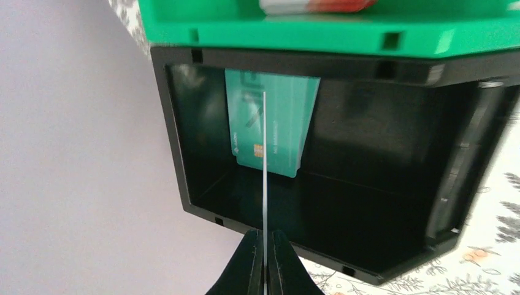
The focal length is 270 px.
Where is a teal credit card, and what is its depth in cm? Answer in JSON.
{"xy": [289, 90], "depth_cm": 18.5}
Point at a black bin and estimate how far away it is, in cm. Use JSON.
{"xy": [369, 210], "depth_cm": 18.6}
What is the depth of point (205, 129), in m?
0.195
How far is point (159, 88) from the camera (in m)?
0.160
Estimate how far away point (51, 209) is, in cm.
20.0
